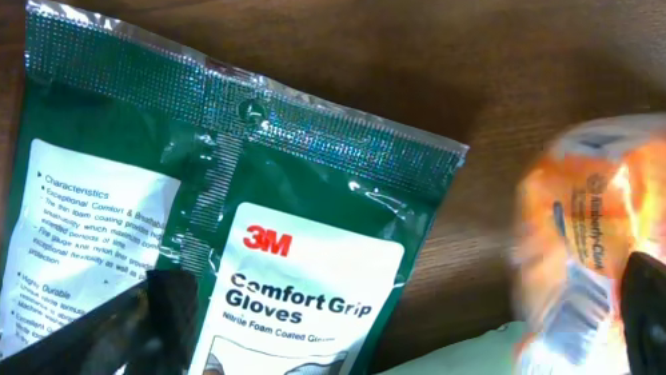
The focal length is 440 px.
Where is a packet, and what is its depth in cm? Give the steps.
Pixel: (196, 170)
Edges: (12, 179), (429, 229)
Span in pixels = sqrt((429 - 12)^2 + (229 - 179)^2) = 420 px
Actual span: about 14.4 cm
Distance = focal length * actual span / span in pixels = 440 * 14.4 / 420 = 15.1 cm
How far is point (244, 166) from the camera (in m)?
0.147
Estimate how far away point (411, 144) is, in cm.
14.8
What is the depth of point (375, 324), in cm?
16.3
